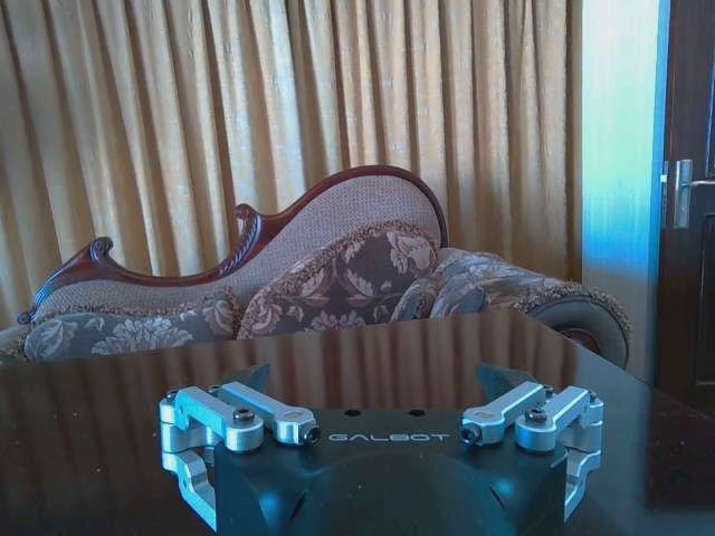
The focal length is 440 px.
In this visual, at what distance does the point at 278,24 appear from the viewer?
2.079 metres

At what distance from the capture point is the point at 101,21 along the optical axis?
2016 mm

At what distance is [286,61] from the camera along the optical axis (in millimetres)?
2103

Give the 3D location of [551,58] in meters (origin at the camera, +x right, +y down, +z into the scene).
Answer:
(1.061, -1.133, 2.312)

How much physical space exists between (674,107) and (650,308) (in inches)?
28.51

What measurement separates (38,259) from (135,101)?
36.94 inches

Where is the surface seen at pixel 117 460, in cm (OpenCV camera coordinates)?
(-19.0, 15.4, 35.0)

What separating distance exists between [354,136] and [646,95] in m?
1.274

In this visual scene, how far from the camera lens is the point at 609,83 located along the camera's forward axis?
1.770 metres

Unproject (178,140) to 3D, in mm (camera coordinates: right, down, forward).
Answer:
(-856, -642, 2134)

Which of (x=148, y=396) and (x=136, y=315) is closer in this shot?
(x=148, y=396)

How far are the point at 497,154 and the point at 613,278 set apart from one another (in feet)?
2.946

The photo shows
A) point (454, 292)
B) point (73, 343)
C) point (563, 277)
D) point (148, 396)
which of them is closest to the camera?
point (148, 396)

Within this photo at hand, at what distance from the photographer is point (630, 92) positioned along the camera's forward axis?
65.17 inches

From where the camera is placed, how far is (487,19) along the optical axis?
225.4cm

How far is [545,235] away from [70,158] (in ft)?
8.262

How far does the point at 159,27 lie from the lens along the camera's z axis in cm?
204.2

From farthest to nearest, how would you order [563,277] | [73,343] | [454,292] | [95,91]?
[563,277] → [95,91] → [73,343] → [454,292]

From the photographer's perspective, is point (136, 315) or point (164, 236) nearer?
point (136, 315)

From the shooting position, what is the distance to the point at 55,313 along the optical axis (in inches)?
58.13

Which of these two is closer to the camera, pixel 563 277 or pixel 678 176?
pixel 678 176

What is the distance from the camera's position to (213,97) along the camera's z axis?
2126 mm

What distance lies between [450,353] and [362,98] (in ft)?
6.522
